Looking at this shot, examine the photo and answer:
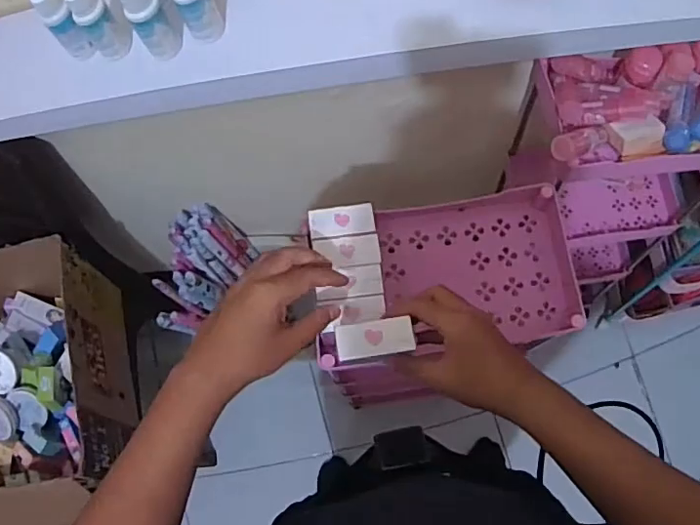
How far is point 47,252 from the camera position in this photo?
1045 mm

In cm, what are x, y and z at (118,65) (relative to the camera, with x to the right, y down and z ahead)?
(-23.8, -19.0, 55.4)

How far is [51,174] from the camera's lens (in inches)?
37.25

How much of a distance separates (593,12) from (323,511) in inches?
21.36

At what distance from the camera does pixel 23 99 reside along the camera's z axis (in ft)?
1.810

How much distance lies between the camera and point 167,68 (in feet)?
1.806

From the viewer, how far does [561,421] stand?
46.6cm

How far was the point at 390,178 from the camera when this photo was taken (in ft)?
3.590

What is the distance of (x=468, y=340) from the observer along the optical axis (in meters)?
0.505

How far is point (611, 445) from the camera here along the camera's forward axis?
44.5 cm

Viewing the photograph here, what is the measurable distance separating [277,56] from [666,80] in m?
0.505

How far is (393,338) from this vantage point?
20.48 inches

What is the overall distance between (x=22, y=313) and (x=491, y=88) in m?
0.908

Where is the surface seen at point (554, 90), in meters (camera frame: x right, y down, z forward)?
(0.267, -0.218, 0.729)

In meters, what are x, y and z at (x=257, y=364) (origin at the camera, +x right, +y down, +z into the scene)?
(-0.073, 0.084, 0.477)

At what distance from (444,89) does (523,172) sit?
0.244 m
